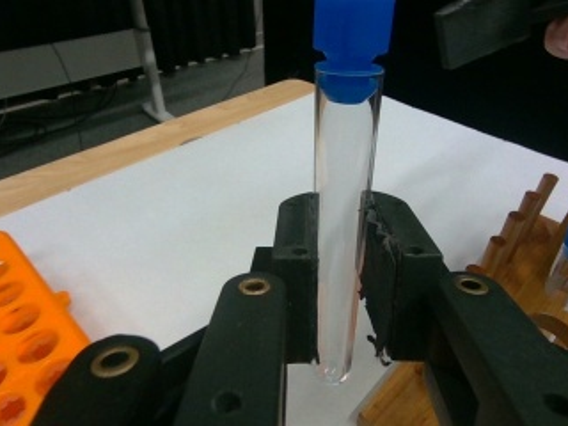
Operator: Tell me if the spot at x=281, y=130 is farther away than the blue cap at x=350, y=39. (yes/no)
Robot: Yes
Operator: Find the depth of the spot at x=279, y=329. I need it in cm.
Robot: 6.1
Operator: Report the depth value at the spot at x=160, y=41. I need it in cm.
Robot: 215.7
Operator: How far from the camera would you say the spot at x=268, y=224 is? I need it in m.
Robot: 0.329
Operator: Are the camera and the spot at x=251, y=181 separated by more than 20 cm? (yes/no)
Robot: Yes
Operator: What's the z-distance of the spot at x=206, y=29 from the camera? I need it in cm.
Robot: 231.0
